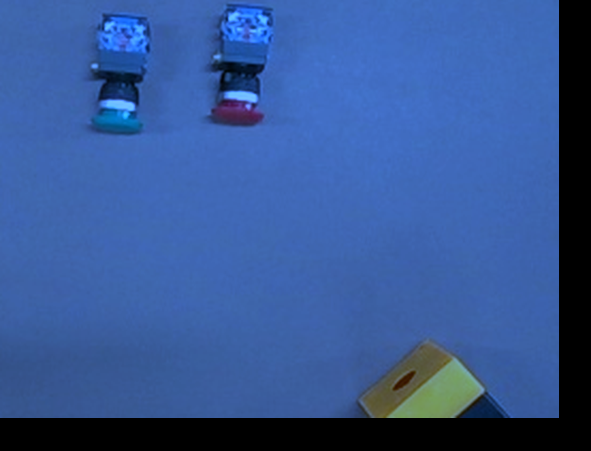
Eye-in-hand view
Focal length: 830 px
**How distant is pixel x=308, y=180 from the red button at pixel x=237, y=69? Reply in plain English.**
It comes to 9.7 centimetres.

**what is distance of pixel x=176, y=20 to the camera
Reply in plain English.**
62.9 centimetres.

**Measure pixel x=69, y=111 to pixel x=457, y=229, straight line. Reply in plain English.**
Roughly 30.7 centimetres.

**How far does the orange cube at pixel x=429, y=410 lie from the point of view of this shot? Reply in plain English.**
Depth: 57.6 centimetres.

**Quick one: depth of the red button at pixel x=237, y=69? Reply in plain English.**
The red button at pixel x=237, y=69 sits about 61.6 centimetres away.

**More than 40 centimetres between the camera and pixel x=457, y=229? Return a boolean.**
true

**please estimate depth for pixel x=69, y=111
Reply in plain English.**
Approximately 62.2 centimetres.

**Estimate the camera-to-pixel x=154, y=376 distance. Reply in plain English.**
Close to 63.2 centimetres.

